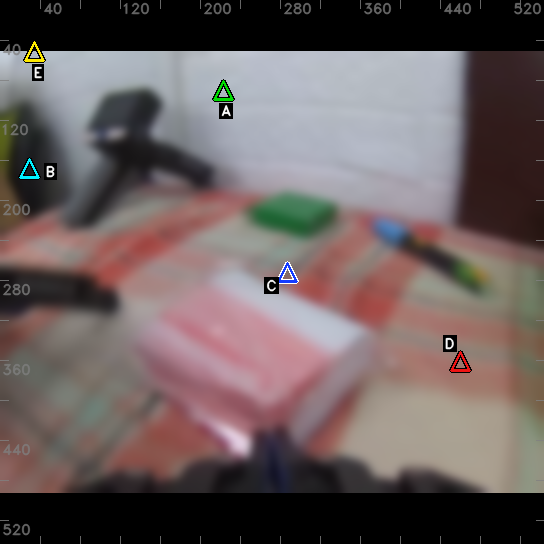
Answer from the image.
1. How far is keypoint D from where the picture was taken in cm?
The z-distance from the camera to keypoint D is 20.4 centimeters.
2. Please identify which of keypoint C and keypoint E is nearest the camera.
Comparing how far keypoint C and keypoint E are from the camera, the nearer is keypoint C.
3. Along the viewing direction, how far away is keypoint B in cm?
The camera depth at keypoint B is 63.2 centimeters.
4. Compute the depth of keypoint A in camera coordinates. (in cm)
From the viewpoint of this photo, keypoint A is 50.8 centimeters away.
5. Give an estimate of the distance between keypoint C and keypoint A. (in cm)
The segment joining keypoint C and keypoint A has a length of 32.1 centimeters.
